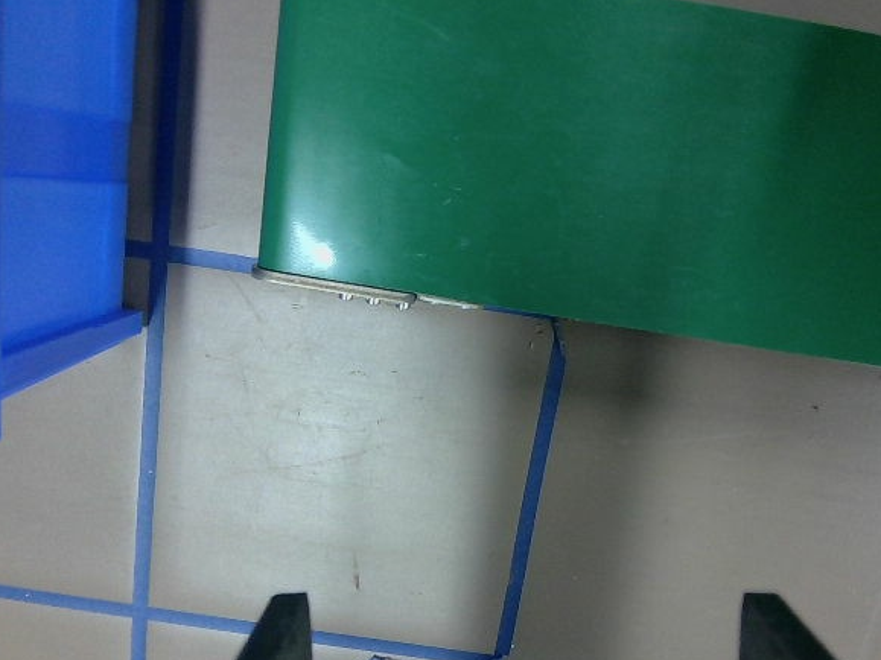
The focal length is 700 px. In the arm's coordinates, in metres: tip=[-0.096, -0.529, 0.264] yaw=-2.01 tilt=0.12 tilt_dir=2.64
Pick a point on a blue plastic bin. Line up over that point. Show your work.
Blue plastic bin: at (63, 40)
Spot straight below the gripper: (501, 351)
Offset right in the image ≈ -0.197 m
Offset up in the image ≈ 0.160 m
Image right, in the arm's axes = (cos(yaw), sin(yaw)) = (cos(-2.01), sin(-2.01)) = (-0.425, -0.905)
Image up, in the arm's axes = (-sin(yaw), cos(yaw)) = (0.905, -0.425)
Move = offset right × image right + offset up × image up = -0.197 × (-0.425, -0.905) + 0.160 × (0.905, -0.425) = (0.229, 0.110) m
Target = tip + move = (-0.096, -0.529) + (0.229, 0.110) = (0.133, -0.419) m
Distance to move = √(0.229² + 0.110²) = 0.254 m
Lined up before moving (within 0.02 m)? 0.254 ≥ 0.02, so no
